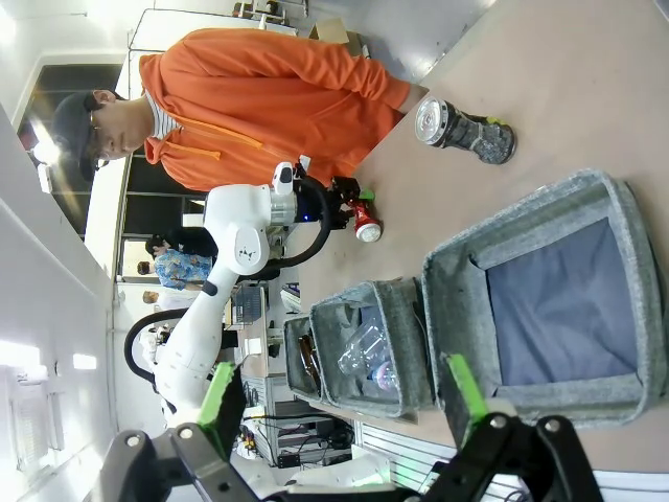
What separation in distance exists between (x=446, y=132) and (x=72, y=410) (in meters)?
4.091

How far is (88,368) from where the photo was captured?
145.42 inches

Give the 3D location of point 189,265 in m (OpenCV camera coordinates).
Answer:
(-1.681, 0.068, 4.154)

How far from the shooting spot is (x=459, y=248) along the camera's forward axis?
18.02 inches

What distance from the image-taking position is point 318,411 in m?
2.508

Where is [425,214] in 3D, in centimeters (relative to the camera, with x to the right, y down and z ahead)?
(15.5, -7.5, 62.4)

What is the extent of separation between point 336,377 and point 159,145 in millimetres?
709

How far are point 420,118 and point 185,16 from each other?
5.348 m

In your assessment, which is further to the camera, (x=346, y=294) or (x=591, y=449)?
(x=346, y=294)

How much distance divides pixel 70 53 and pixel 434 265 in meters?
6.087

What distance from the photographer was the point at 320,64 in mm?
781

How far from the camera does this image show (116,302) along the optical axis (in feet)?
17.035

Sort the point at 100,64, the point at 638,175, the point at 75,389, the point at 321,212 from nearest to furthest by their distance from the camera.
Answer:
the point at 638,175, the point at 321,212, the point at 75,389, the point at 100,64

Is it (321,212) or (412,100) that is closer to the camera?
(321,212)

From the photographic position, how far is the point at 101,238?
5.231 m

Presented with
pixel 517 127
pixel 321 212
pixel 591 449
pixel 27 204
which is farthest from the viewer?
pixel 27 204

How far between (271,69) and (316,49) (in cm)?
11.3

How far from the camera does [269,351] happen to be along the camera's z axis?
239.4cm

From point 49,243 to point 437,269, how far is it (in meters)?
3.597

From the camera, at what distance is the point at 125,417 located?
183.20 inches

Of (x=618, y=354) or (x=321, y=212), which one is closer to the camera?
(x=618, y=354)

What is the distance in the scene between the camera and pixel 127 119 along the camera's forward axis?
759 mm

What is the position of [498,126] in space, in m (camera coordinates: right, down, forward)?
(0.210, -0.171, 0.432)
